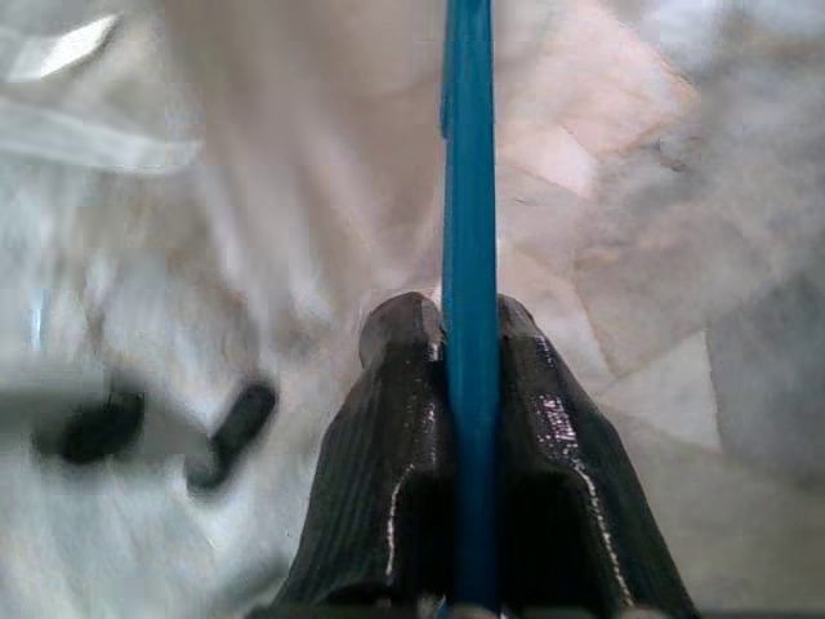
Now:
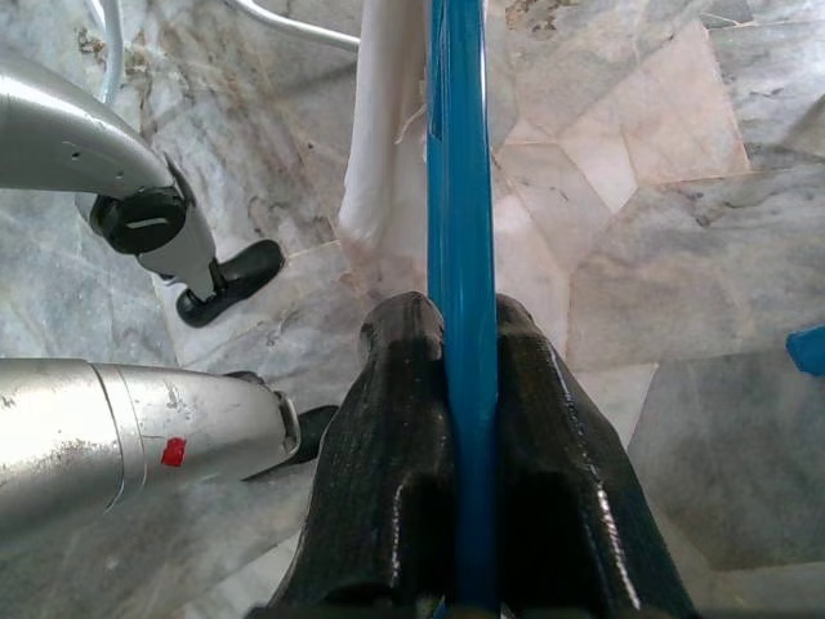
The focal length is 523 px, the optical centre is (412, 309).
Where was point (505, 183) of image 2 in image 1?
hidden
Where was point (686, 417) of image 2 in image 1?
[763, 373]
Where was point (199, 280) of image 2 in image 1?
[198, 453]
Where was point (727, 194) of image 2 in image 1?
[688, 128]
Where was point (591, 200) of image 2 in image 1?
[556, 195]
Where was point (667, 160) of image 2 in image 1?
[612, 123]
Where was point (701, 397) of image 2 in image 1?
[769, 345]
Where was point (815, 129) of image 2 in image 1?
[740, 30]
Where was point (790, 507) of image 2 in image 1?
out of view
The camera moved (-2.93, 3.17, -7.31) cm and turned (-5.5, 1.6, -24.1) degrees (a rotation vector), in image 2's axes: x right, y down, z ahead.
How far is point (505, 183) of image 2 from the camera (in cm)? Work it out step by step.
Same point in image 1: hidden, so can't triangulate
Depth by eye ≈ 85.8 cm
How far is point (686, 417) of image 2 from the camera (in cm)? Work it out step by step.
Same point in image 1: (763, 373)
Lens distortion: small
Corrected for the turn = (763, 373) rotated by (5.5, -1.6, 24.1) degrees = (692, 453)
Parallax in y = 453 - 417 = 36 px
Pixels from centre = 453 - 309 = 144 px
Depth = (focal length · move down - pixels from centre · move ahead) / parallax = (523 · 3.17 - 144 · (-7.31)) / 36 = (1657.91 - (-1052.64)) / 36 = 2710.55 / 36 = 75.3 cm
